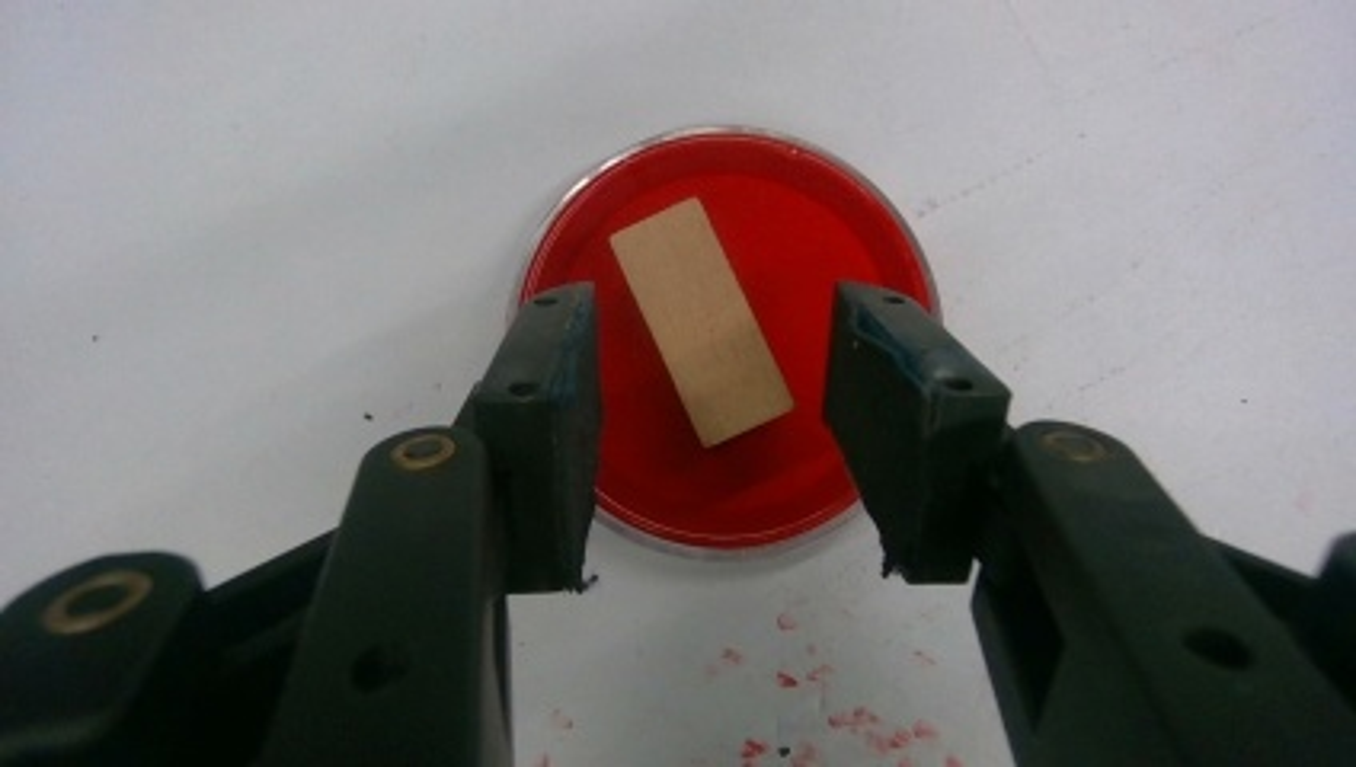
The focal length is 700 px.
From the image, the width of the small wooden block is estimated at 16mm.
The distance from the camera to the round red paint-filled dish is 127mm.
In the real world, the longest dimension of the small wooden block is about 39mm.
